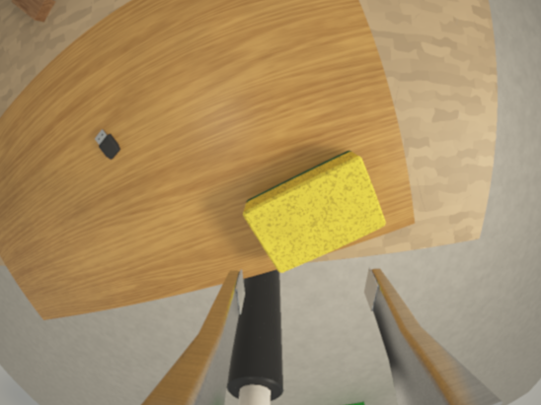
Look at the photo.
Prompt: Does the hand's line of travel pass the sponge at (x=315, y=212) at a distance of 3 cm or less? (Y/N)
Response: Y

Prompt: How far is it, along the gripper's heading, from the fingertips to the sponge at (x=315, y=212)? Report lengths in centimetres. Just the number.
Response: 9.1

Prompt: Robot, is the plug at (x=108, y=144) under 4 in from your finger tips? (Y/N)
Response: N

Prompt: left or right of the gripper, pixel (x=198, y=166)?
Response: left

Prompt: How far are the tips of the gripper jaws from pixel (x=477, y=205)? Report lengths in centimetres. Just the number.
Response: 25.4

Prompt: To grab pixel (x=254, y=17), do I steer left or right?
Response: left

